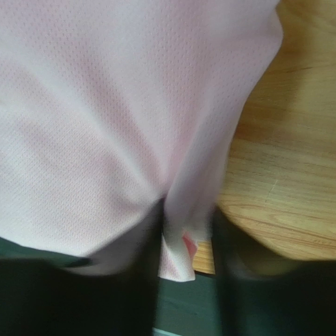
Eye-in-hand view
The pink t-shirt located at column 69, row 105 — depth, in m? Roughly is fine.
Approx. 0.13m
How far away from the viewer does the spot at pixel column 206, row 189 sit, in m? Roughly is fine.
Approx. 0.13m
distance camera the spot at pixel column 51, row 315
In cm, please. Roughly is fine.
Approx. 4cm
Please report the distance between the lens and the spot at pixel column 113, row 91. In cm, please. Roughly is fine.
Approx. 12cm
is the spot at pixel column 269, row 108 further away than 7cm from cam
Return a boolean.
True
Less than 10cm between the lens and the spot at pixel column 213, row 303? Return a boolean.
False
